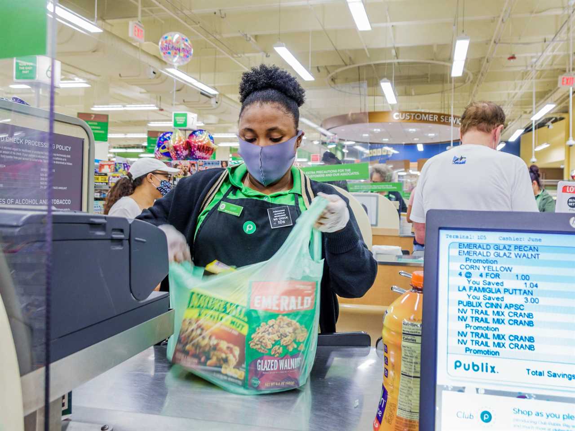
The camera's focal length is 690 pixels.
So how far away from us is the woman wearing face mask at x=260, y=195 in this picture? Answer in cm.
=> It's 166.6 cm away.
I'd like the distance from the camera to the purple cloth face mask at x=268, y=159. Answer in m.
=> 1.705 m, roughly.
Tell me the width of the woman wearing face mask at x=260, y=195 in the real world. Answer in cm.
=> That'd be about 43.1 cm.
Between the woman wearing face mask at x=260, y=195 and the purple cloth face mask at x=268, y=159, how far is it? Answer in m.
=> roughly 0.101 m
